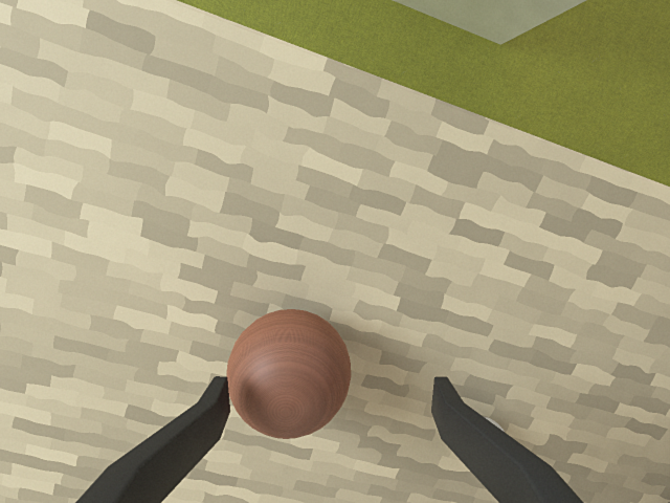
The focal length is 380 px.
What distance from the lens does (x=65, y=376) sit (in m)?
0.240

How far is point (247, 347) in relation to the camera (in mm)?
188

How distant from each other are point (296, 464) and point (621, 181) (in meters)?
0.275

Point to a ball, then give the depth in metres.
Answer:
[288,373], 0.177 metres

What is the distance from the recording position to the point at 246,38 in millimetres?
194

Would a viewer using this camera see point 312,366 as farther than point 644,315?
No

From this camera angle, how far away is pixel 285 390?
6.93 inches

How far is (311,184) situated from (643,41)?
4.226 ft

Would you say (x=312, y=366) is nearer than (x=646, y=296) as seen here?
Yes

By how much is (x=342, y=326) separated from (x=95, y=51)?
0.651 ft

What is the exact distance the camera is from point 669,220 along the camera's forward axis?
0.233 metres

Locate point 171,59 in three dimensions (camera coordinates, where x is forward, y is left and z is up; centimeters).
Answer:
(19.5, 8.3, 9.7)

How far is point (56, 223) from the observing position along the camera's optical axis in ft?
0.702

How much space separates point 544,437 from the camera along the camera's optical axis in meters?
0.273

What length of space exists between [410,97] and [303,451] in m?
0.236

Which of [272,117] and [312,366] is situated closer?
[312,366]

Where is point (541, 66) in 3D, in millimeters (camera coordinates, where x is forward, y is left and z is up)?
(1038, -559, 499)

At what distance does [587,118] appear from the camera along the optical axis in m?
1.082
